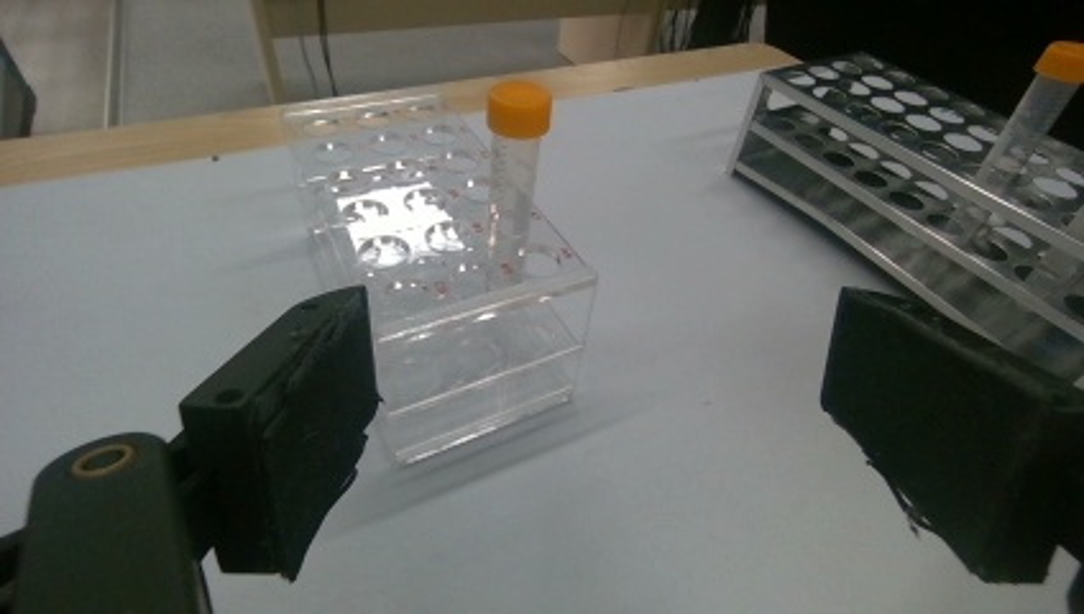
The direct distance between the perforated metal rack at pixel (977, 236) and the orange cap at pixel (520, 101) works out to 25.0 cm.
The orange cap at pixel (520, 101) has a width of 1.9 cm.
